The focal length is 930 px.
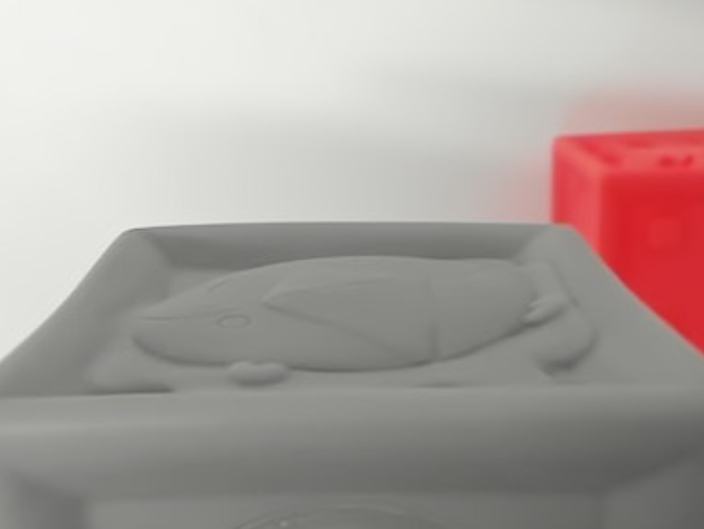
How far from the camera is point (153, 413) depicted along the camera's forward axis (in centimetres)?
6.8

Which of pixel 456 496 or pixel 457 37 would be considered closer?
pixel 456 496

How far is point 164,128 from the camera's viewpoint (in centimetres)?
25.4

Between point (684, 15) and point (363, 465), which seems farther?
point (684, 15)

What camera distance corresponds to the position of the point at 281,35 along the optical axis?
24.8cm

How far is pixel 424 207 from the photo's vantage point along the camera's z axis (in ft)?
0.85

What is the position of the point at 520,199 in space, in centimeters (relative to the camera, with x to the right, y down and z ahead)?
(4.7, -1.8, 25.8)

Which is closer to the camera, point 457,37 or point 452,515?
point 452,515

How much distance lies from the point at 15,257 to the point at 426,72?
125mm

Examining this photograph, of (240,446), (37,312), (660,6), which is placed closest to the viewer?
(240,446)

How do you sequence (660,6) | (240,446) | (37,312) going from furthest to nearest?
(37,312)
(660,6)
(240,446)

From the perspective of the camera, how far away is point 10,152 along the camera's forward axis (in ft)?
0.84

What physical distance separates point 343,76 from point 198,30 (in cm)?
4.0

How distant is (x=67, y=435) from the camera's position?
0.220ft

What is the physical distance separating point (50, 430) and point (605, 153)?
186mm

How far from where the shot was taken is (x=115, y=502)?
0.224ft

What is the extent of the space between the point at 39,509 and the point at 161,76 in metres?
0.20

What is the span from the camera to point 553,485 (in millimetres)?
69

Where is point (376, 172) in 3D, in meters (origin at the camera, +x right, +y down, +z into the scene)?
(0.007, -0.025, 0.256)

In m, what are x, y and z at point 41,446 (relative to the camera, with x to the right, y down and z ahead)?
(-0.022, 0.013, 0.067)

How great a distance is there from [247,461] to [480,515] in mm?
18

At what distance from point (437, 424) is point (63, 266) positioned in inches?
8.51

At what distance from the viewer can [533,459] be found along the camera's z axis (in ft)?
0.22
